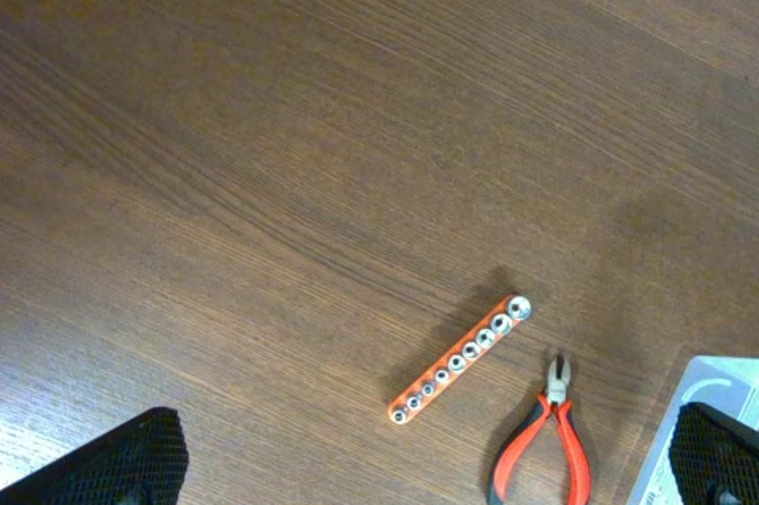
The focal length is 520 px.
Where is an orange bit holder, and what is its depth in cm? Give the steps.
Pixel: (425, 390)
Edges: (392, 420), (524, 299)
Span in pixels = √((524 - 392)² + (420 - 299)²) = 179 px
Physical span ≈ 12.2 cm
Distance = focal length × physical span / span in pixels = 520 × 12.2 / 179 = 35.4 cm
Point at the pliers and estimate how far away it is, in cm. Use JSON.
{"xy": [552, 402], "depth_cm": 35.6}
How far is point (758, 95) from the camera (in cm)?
40.0
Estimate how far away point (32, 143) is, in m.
0.355
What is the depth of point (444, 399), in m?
0.359
